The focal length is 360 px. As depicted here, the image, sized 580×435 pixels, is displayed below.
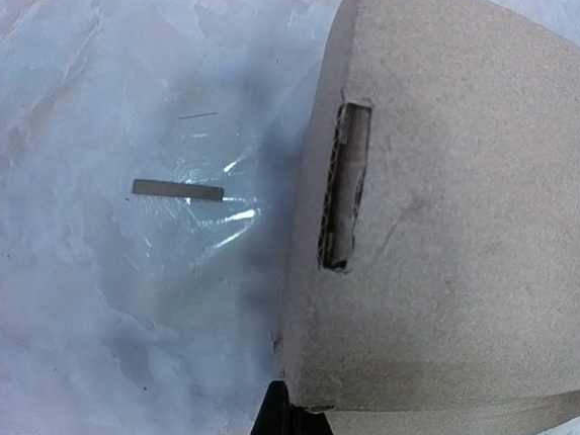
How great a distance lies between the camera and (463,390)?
64 mm

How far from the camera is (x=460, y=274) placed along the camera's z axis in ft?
0.20

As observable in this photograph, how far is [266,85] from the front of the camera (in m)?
0.11

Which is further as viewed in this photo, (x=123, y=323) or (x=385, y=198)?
(x=123, y=323)

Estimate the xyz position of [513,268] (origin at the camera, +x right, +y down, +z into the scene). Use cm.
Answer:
(4.6, 1.0, 6.3)

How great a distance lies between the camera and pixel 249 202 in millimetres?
113

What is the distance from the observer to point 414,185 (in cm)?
6.1

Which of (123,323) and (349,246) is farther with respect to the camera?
(123,323)

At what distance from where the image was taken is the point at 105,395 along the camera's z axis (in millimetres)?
113

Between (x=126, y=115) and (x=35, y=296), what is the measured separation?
0.250 ft

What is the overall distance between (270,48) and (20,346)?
150mm

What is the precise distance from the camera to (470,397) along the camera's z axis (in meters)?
0.06

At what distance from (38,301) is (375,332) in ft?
0.40

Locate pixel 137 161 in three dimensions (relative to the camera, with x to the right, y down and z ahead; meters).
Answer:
(-0.050, -0.019, 0.110)

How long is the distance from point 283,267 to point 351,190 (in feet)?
0.20

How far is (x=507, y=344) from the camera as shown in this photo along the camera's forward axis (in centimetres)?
6.4

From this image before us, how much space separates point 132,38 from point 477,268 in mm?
125

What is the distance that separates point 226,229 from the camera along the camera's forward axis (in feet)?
0.37

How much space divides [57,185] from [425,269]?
0.12 m

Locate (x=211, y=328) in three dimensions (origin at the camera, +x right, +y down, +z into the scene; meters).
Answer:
(-0.027, 0.037, 0.115)
